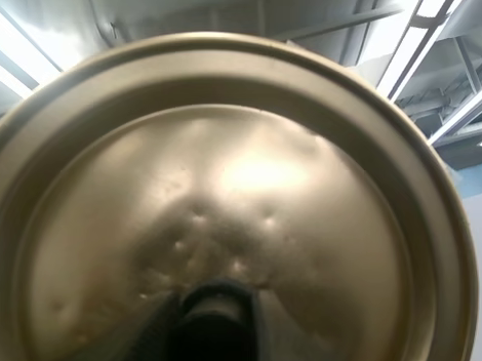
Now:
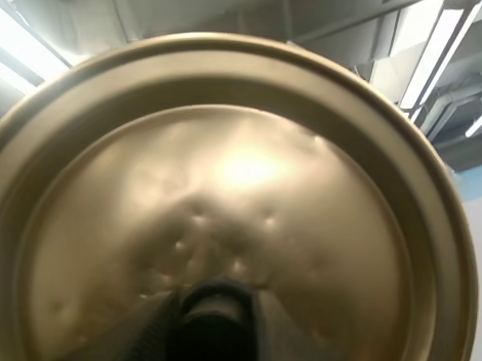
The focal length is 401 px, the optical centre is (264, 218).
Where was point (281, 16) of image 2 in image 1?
[255, 17]
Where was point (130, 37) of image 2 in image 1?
[100, 19]
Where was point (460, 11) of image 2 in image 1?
[425, 30]
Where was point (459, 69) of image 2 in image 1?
[421, 83]
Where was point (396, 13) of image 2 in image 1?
[365, 25]
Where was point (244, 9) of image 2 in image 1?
[219, 5]
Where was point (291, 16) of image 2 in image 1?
[265, 17]
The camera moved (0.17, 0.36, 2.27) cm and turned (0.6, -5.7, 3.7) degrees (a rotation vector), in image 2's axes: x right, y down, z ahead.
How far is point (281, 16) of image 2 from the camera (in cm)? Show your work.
In image 1: (255, 17)
Lens distortion: small
Without the rotation = (255, 17) rotated by (-0.6, 5.7, -3.7) degrees = (282, 22)
Disparity in y = 22 - 16 = 6 px, too small to triangulate
Depth ≈ 161.5 cm
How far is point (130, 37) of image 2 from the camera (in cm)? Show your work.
In image 1: (100, 19)
Lens distortion: small
Without the rotation = (100, 19) rotated by (-0.6, 5.7, -3.7) degrees = (134, 40)
Disparity in x = 134 - 130 = 4 px, too small to triangulate
Depth ≈ 161.5 cm
